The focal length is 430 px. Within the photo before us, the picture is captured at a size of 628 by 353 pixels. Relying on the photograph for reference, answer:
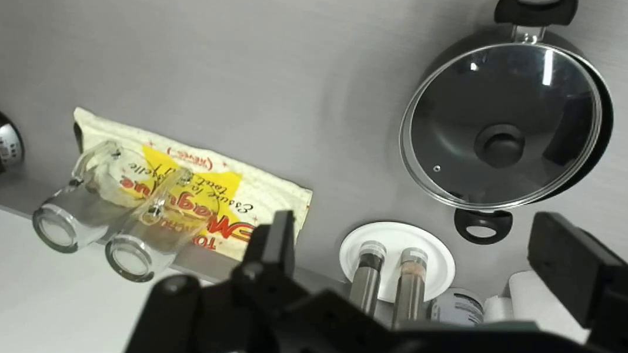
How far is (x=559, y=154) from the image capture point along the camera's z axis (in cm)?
57.9

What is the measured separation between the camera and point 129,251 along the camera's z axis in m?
0.765

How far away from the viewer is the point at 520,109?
546mm

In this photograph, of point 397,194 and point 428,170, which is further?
point 397,194

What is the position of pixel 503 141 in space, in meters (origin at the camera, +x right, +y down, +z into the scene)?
(0.230, -0.042, 0.516)

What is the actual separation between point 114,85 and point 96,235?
29.5 centimetres

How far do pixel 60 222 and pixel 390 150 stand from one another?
1.942ft

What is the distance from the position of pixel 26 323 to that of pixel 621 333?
1064 mm

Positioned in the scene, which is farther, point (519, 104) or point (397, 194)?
point (397, 194)

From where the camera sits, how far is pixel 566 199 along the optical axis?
2.304ft

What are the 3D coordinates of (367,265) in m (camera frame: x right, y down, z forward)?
(0.107, 0.178, 0.855)

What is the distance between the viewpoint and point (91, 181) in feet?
3.140

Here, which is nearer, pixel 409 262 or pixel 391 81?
pixel 391 81

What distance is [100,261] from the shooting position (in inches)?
39.75

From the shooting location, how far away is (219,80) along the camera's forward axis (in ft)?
2.536

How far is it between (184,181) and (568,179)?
2.333ft

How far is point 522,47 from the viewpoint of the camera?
0.493m

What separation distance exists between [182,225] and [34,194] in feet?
1.527

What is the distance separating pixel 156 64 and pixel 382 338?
806 mm

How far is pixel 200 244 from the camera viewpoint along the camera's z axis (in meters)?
1.010

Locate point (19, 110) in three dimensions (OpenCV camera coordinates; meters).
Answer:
(-0.646, -0.145, 0.974)

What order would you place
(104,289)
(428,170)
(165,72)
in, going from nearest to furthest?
(428,170), (165,72), (104,289)

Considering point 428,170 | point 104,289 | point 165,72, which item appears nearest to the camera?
point 428,170
